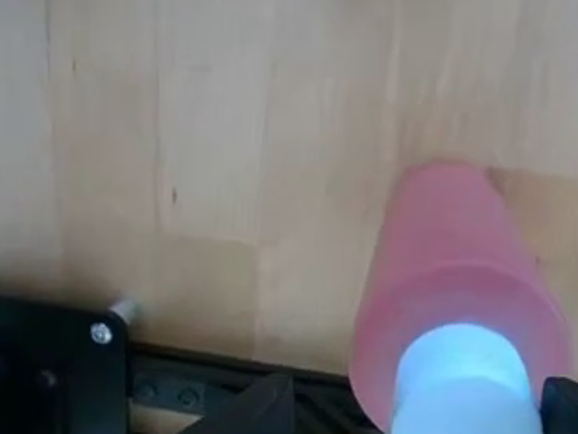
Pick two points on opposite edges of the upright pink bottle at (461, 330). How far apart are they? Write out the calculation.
Physical size ≈ 4.7 cm
Endpoints: (360, 303), (570, 361)
Size in the image = √((570 − 360)² + (361 − 303)²) = 218 px
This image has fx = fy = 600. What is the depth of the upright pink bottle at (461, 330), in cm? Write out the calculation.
Depth = focal length × physical size ÷ size in the image = 600 × 4.7 ÷ 218 = 12.9 cm
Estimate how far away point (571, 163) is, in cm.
24.2
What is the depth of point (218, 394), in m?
0.27
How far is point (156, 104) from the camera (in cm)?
24.7
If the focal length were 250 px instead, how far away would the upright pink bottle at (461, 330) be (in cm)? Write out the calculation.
Depth = focal length × physical size ÷ size in the image = 250 × 4.7 ÷ 218 = 5.4 cm
